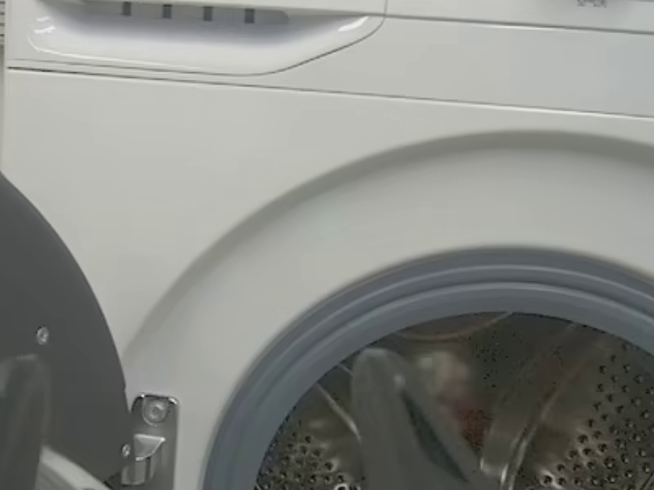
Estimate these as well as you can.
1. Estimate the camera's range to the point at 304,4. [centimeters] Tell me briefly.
Estimated at 42.2 centimetres.
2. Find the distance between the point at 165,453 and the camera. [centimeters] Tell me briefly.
46.6 centimetres.
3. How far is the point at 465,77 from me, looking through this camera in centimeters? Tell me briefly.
Close to 42.4 centimetres.
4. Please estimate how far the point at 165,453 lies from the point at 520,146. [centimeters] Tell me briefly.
Around 26.4 centimetres, point to point.
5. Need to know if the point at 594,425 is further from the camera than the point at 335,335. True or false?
true
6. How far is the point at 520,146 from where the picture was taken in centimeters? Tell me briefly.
Roughly 43.6 centimetres from the viewpoint.
